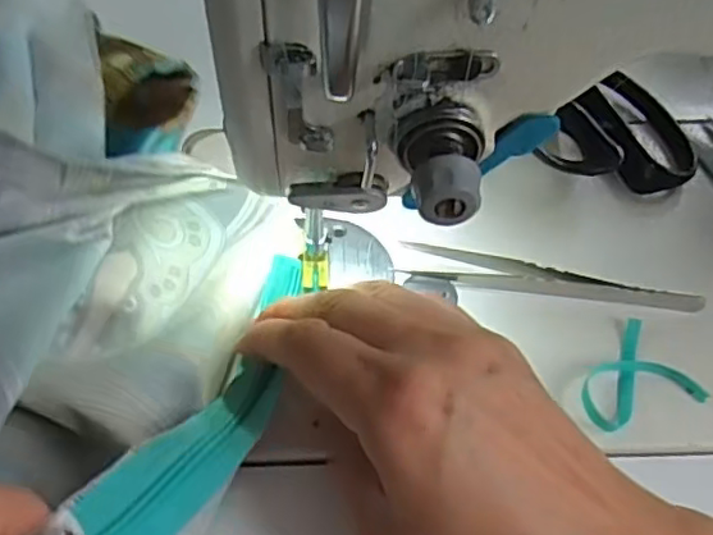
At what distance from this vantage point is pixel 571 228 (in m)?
0.342

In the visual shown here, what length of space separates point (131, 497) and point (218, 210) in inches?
6.78

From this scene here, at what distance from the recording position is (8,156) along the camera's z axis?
0.274 m

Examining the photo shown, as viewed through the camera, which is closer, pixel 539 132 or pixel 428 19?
pixel 428 19

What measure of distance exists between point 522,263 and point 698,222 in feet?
0.301

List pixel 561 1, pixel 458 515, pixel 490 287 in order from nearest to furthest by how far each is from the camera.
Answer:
pixel 561 1, pixel 458 515, pixel 490 287

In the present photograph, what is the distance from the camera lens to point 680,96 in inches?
16.15

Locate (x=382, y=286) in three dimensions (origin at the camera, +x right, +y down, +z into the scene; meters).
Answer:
(0.009, 0.007, 0.261)

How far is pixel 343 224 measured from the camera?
338 mm

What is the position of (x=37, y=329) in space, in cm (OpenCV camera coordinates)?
(-11.3, 2.2, 25.2)

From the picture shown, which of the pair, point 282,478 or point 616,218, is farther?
point 616,218

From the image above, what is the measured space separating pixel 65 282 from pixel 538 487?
0.588 ft

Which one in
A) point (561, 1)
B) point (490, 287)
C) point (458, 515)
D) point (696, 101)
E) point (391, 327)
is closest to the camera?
point (561, 1)

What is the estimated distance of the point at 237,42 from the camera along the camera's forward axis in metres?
0.181

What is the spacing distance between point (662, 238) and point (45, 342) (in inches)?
10.60

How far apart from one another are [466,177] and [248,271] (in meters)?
0.146

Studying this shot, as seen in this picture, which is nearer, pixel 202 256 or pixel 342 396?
pixel 342 396

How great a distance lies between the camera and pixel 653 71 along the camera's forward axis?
42.5 centimetres

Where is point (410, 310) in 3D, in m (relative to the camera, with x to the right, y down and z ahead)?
(0.018, 0.014, 0.243)

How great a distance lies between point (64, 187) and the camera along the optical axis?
287 mm

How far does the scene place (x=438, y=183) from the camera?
18.2cm

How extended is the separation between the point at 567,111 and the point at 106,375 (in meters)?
0.251

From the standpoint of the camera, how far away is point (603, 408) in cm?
28.5
